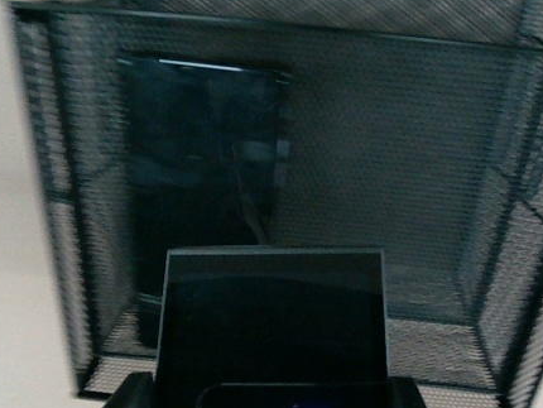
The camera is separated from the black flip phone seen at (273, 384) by 0.130 m.
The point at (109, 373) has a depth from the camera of 0.281 m.
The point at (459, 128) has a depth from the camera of 0.338 m.
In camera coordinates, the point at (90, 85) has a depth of 0.229 m.
